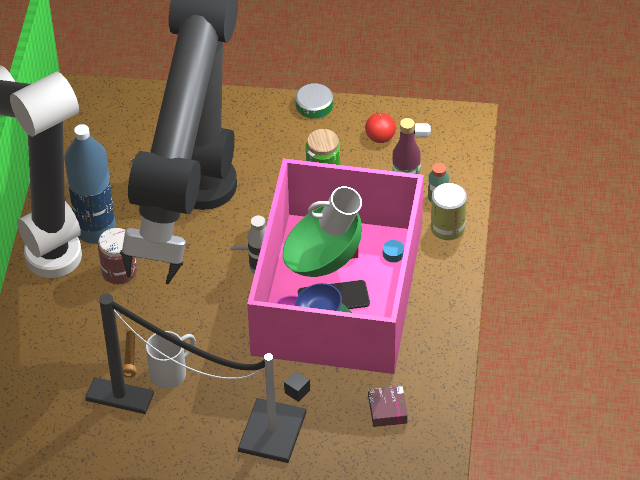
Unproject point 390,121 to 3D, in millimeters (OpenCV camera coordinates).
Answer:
(156, -263, 4855)

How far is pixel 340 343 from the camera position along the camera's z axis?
14.516 feet

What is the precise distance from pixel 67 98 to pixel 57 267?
532 mm

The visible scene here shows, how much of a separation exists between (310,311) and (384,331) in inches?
6.03

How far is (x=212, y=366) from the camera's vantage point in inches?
176.82

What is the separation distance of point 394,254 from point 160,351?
0.550m

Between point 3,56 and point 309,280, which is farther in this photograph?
point 3,56

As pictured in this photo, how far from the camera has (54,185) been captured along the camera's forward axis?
442.4cm

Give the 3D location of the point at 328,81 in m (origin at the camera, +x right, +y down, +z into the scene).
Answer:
(0.023, -0.436, 6.023)

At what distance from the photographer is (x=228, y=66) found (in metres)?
6.066

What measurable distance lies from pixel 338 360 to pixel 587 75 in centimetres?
184.2

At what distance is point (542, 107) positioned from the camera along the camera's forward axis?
5947 millimetres

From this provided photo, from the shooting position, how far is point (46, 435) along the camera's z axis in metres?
4.385

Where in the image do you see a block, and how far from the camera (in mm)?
(296, 386), 4409 mm

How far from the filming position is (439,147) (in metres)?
4.879

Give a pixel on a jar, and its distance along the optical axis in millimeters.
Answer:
(114, 257), 4567 millimeters

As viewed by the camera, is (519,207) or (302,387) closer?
(302,387)

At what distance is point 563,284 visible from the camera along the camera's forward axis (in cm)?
554.4

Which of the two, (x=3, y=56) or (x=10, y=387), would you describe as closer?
(x=10, y=387)
